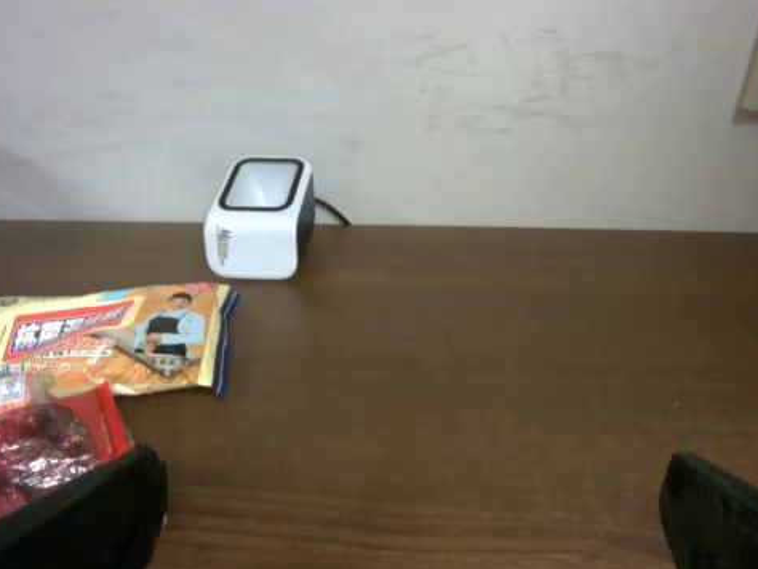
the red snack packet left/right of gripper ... left
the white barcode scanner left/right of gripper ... left
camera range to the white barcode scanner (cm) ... 49
